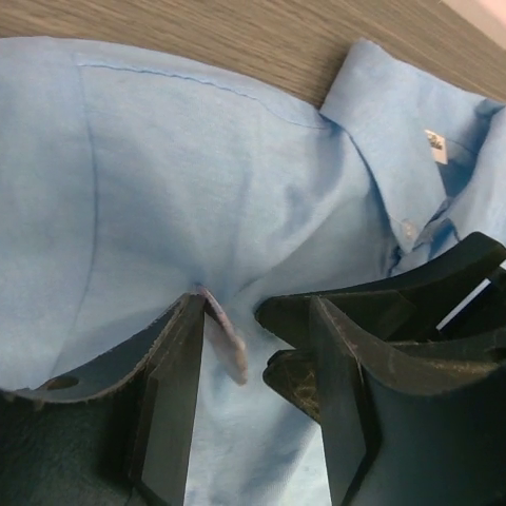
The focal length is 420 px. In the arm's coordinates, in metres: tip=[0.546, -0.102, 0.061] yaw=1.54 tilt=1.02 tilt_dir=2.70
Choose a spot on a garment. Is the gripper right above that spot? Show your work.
Garment: pixel (106, 178)
Going straight down, the gripper lands at: (225, 301)
Gap right in the image ≈ -0.047 m
Gap up in the image ≈ 0.044 m
Image right, in the arm's axes = (cos(yaw), sin(yaw)) = (cos(1.54), sin(1.54)) = (0.031, 1.000)
Image up, in the arm's axes = (-sin(yaw), cos(yaw)) = (-1.000, 0.031)
Move = gap right × image right + gap up × image up = -0.047 × (0.031, 1.000) + 0.044 × (-1.000, 0.031) = (-0.045, -0.046) m
New position = tip + move = (0.546, -0.102) + (-0.045, -0.046) = (0.501, -0.148) m
Distance to move = √((-0.045)² + (-0.046)²) = 0.064 m
Lined up (within 0.02 m)? 0.064 ≥ 0.02, so no
